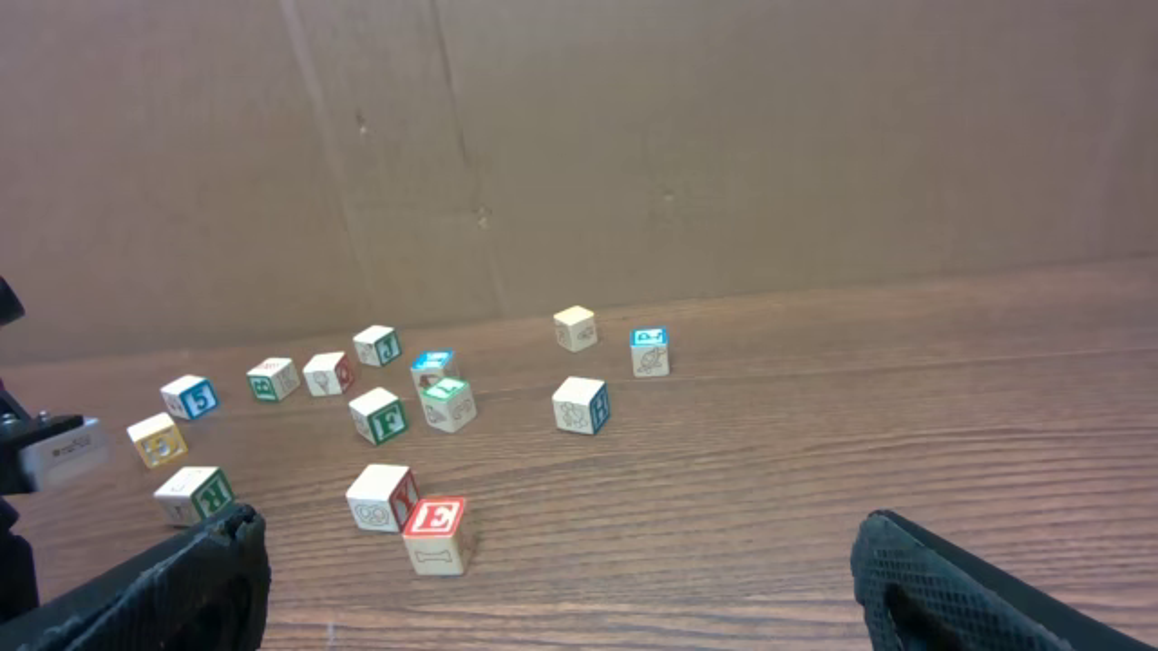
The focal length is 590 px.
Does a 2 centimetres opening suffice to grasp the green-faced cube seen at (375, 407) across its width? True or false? false
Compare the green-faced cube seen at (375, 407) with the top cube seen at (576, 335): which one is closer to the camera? the green-faced cube
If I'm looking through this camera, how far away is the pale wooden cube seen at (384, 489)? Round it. 36 centimetres
